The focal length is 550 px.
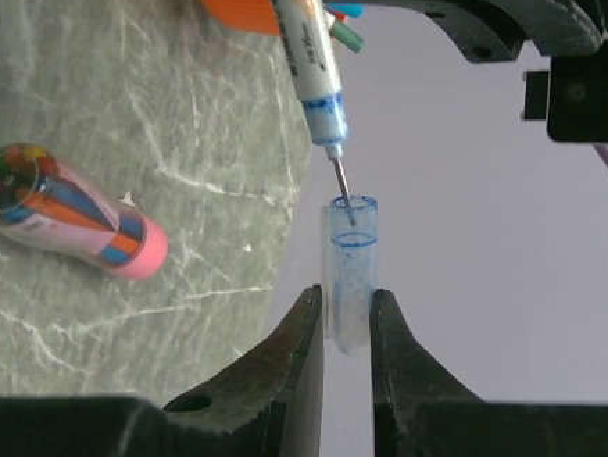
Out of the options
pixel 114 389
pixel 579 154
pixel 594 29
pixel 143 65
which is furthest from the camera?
pixel 579 154

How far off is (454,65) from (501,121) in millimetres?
95

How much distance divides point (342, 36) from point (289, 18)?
319mm

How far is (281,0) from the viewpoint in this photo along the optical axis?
0.394ft

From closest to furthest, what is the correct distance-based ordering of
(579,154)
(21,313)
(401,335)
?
(401,335)
(21,313)
(579,154)

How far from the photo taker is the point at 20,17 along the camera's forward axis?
29.9 centimetres

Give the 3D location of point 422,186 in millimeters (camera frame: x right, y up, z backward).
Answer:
(141, 49, -636)

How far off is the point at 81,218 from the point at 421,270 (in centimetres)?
40.4

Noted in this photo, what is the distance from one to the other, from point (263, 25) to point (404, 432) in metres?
0.393

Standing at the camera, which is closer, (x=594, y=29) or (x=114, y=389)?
(x=594, y=29)

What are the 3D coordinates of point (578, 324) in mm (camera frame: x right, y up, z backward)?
(289, -101, -546)

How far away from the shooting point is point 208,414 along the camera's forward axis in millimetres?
70

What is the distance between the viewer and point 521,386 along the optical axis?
1.809ft

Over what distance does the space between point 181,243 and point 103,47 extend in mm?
173

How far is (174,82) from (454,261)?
355 mm

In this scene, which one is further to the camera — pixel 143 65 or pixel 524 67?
pixel 524 67

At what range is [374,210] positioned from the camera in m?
0.135

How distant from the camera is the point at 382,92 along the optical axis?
2.237 ft

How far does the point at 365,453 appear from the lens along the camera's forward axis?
0.591 meters

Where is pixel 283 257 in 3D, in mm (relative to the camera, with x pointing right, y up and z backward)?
(-23, -36, -673)

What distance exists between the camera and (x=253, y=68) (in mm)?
518

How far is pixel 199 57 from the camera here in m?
0.441

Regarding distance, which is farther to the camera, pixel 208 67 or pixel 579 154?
pixel 579 154
